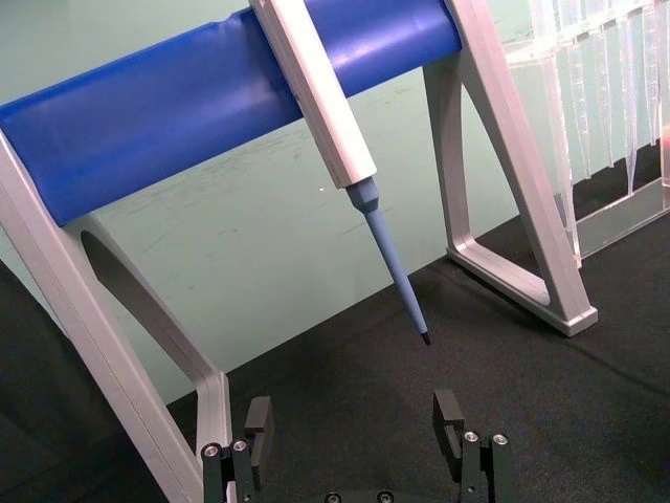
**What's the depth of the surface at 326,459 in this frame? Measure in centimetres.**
28.6 centimetres

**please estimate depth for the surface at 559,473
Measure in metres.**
0.225 metres

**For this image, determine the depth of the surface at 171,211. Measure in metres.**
0.637 metres

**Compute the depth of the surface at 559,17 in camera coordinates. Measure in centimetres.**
31.2 centimetres

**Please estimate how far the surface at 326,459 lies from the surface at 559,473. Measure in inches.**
5.7 inches

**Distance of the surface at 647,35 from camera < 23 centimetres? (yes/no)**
No

